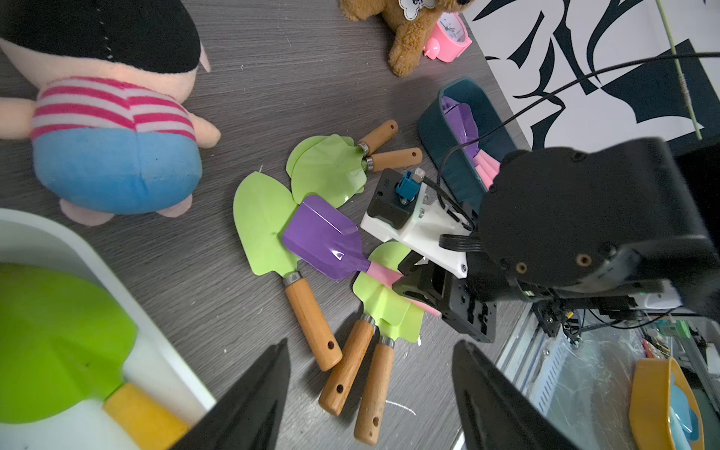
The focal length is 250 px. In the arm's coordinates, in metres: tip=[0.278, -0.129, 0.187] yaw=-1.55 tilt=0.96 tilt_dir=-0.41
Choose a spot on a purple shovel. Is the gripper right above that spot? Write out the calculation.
Purple shovel: pixel (321, 235)
Where the gripper would land: (272, 336)
Error right in the picture ≈ 0.037 m
Error up in the picture ≈ 0.094 m
Picture right, in the arm's axes = (cos(yaw), sin(yaw)) = (cos(-1.55), sin(-1.55)) = (0.021, -1.000)
Picture up, in the arm's axes = (-sin(yaw), cos(yaw)) = (1.000, 0.021)
Move = error right × picture right + error up × picture up = 0.037 × (0.021, -1.000) + 0.094 × (1.000, 0.021) = (0.095, -0.035) m
New position = tip + move = (0.278, -0.129) + (0.095, -0.035) = (0.373, -0.164) m
Length of the move = √(0.095² + (-0.035)²) = 0.101 m
Lined up (within 0.02 m)? 0.101 ≥ 0.02, so no
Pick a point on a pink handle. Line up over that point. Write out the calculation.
Pink handle: pixel (386, 275)
Where the gripper would land: (272, 336)
Error right in the picture ≈ 0.120 m
Error up in the picture ≈ 0.059 m
Picture right, in the arm's axes = (cos(yaw), sin(yaw)) = (cos(-1.55), sin(-1.55)) = (0.021, -1.000)
Picture up, in the arm's axes = (-sin(yaw), cos(yaw)) = (1.000, 0.021)
Move = error right × picture right + error up × picture up = 0.120 × (0.021, -1.000) + 0.059 × (1.000, 0.021) = (0.062, -0.119) m
New position = tip + move = (0.278, -0.129) + (0.062, -0.119) = (0.340, -0.248) m
Length of the move = √(0.062² + (-0.119)²) = 0.134 m
Lined up before moving (within 0.02 m)? 0.134 ≥ 0.02, so no
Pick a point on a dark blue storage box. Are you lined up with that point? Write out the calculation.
Dark blue storage box: pixel (461, 177)
Where the gripper would land: (272, 336)
Error right in the picture ≈ 0.247 m
Error up in the picture ≈ 0.205 m
Picture right, in the arm's axes = (cos(yaw), sin(yaw)) = (cos(-1.55), sin(-1.55)) = (0.021, -1.000)
Picture up, in the arm's axes = (-sin(yaw), cos(yaw)) = (1.000, 0.021)
Move = error right × picture right + error up × picture up = 0.247 × (0.021, -1.000) + 0.205 × (1.000, 0.021) = (0.210, -0.243) m
New position = tip + move = (0.278, -0.129) + (0.210, -0.243) = (0.488, -0.372) m
Length of the move = √(0.210² + (-0.243)²) = 0.321 m
Lined up (within 0.02 m)? 0.321 ≥ 0.02, so no
